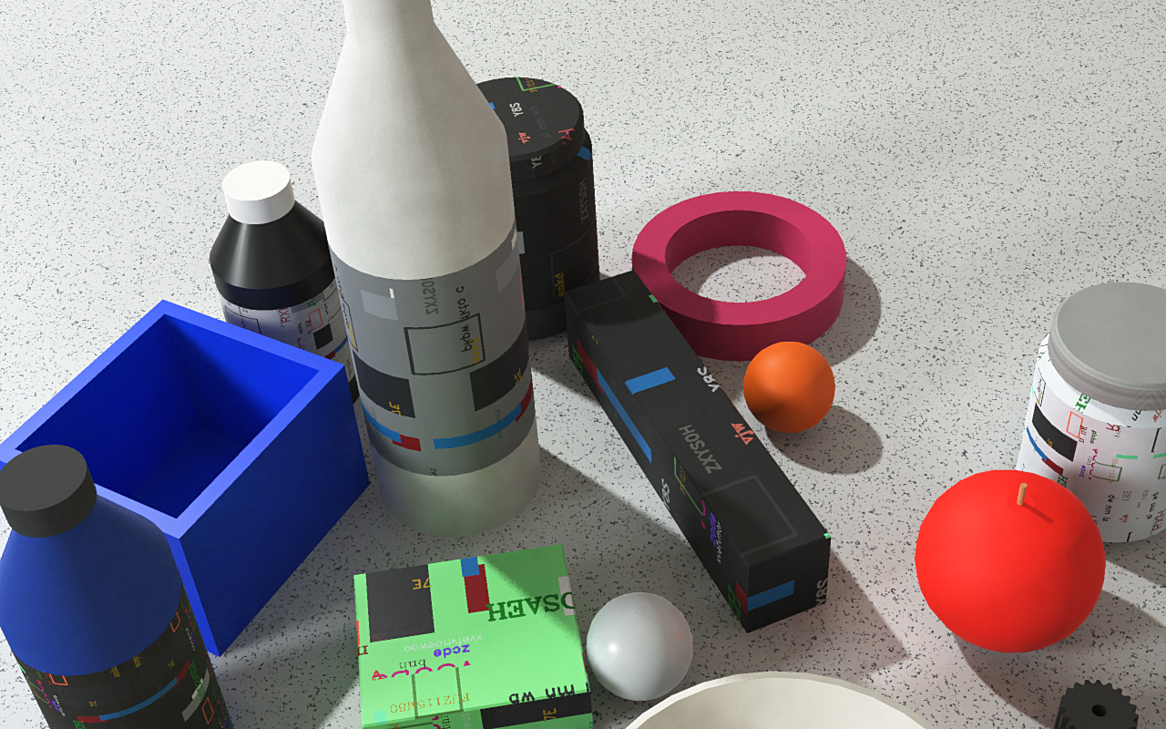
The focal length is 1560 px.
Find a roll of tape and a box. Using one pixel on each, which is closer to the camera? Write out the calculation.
Roll of tape: pixel (752, 229), depth ≈ 83.6 cm
Box: pixel (472, 645), depth ≈ 62.2 cm
Compare the depths: 62.2 < 83.6
Closer: box
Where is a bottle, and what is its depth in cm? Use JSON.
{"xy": [279, 266], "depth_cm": 69.9}
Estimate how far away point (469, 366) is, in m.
0.636
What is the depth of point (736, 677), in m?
0.586
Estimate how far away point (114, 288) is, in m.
0.847
